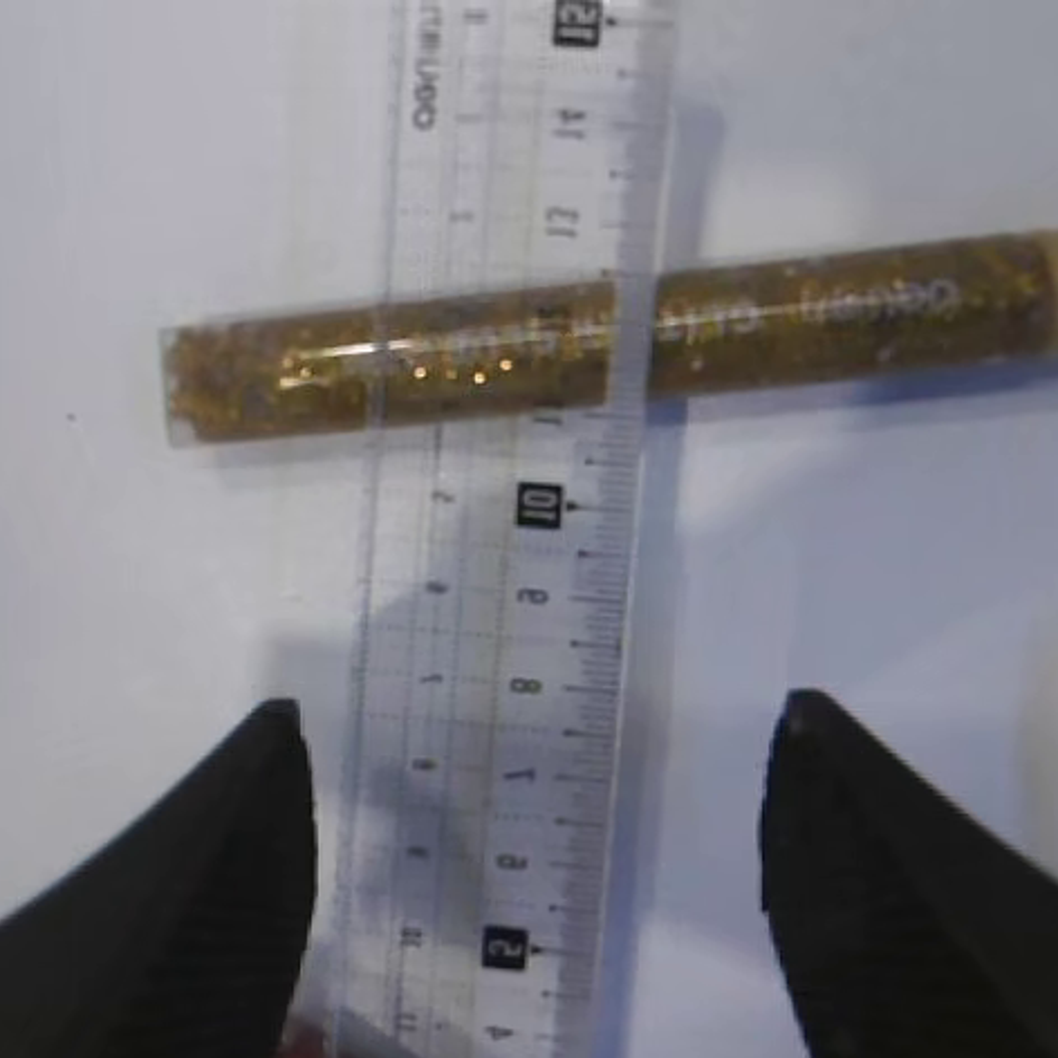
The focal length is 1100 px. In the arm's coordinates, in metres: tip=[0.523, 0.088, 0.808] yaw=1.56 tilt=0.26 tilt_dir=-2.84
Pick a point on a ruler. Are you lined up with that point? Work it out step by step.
Ruler: pixel (518, 563)
Spot straight below the gripper: (532, 725)
Gap right in the image ≈ -0.001 m
Gap up in the image ≈ 0.017 m
Image right, in the arm's axes = (cos(yaw), sin(yaw)) = (cos(1.56), sin(1.56)) = (0.011, 1.000)
Image up, in the arm's axes = (-sin(yaw), cos(yaw)) = (-1.000, 0.011)
Move = gap right × image right + gap up × image up = -0.001 × (0.011, 1.000) + 0.017 × (-1.000, 0.011) = (-0.017, -0.001) m
New position = tip + move = (0.523, 0.088) + (-0.017, -0.001) = (0.506, 0.087) m
Distance to move = √((-0.017)² + (-0.001)²) = 0.017 m
Lined up (within 0.02 m)? 0.017 < 0.02, so yes
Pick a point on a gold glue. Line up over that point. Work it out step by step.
Gold glue: pixel (606, 337)
Spot straight below the gripper: (532, 725)
Gap right in the image ≈ 0.008 m
Gap up in the image ≈ 0.042 m
Image right, in the arm's axes = (cos(yaw), sin(yaw)) = (cos(1.56), sin(1.56)) = (0.011, 1.000)
Image up, in the arm's axes = (-sin(yaw), cos(yaw)) = (-1.000, 0.011)
Move = gap right × image right + gap up × image up = 0.008 × (0.011, 1.000) + 0.042 × (-1.000, 0.011) = (-0.042, 0.008) m
New position = tip + move = (0.523, 0.088) + (-0.042, 0.008) = (0.481, 0.096) m
Distance to move = √((-0.042)² + 0.008²) = 0.043 m
Already lined up (within 0.02 m)? 0.043 ≥ 0.02, so no
